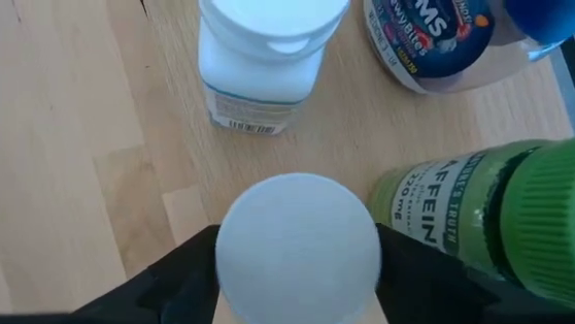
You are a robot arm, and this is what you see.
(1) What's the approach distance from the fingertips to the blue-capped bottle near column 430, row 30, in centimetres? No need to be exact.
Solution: Estimated 4cm.
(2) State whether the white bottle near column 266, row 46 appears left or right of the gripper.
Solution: Should be left.
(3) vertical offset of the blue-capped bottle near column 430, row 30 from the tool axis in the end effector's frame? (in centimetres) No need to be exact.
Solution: The gripper's vertical error to the blue-capped bottle near column 430, row 30, expressed in its own frame, is 7cm up.
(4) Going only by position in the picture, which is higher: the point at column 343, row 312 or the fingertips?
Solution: The fingertips are higher in the picture.
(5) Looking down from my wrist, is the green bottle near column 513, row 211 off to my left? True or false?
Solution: false
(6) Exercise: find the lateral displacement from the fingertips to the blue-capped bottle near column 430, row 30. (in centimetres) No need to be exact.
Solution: For the blue-capped bottle near column 430, row 30: 5cm to the right.
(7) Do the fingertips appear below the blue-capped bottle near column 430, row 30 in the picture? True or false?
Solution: True.
